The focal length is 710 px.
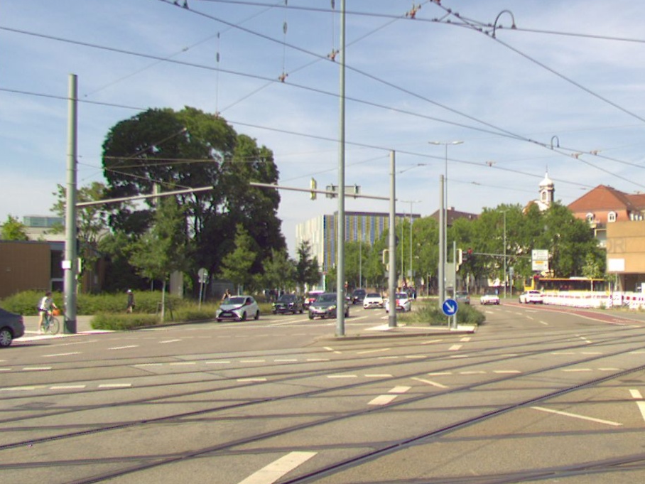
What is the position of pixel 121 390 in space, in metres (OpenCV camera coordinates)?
(-3.00, 2.19, 11.04)

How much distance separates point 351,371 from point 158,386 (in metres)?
3.49

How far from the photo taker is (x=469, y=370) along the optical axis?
12.7 m

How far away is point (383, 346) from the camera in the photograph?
1914cm

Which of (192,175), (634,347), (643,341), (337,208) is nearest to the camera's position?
(634,347)

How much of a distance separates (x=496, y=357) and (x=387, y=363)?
2.61 m

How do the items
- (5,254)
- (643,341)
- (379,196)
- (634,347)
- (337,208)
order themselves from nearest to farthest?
(634,347) < (643,341) < (337,208) < (379,196) < (5,254)

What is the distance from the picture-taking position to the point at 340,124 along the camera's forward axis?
22746mm

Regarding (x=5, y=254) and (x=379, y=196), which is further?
(x=5, y=254)

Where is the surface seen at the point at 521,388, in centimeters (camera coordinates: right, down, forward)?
(301, 215, 1042)

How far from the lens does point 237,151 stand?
237ft

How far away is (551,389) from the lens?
1028cm

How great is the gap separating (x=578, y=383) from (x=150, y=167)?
222 ft

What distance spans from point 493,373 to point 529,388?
6.59 feet

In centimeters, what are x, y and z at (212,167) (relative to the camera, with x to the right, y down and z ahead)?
(-1119, -747, 7534)

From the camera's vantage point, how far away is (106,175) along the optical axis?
241ft

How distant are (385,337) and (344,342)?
2.34m

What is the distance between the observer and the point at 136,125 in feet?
244

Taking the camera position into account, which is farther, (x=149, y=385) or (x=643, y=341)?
(x=643, y=341)

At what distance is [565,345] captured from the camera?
731 inches

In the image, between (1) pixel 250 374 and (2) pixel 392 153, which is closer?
(1) pixel 250 374

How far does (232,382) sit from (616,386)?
606 centimetres

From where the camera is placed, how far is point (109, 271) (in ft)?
242
